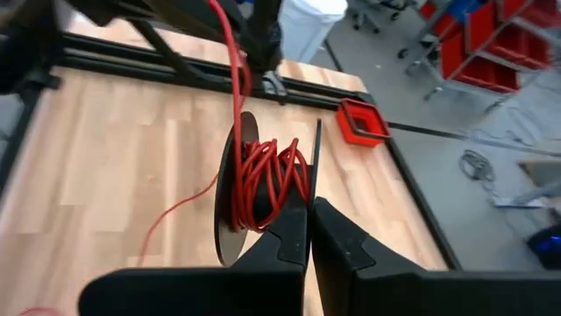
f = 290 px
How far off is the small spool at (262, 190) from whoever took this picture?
approx. 12 cm

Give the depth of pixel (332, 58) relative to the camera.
approx. 265 cm

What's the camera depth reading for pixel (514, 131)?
approx. 335 cm

